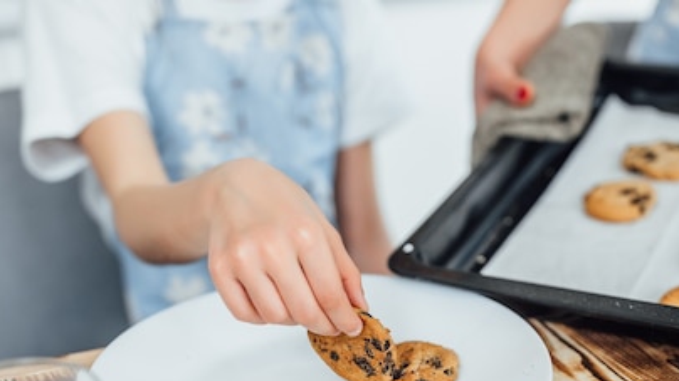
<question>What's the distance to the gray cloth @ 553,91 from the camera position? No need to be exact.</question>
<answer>991 mm</answer>
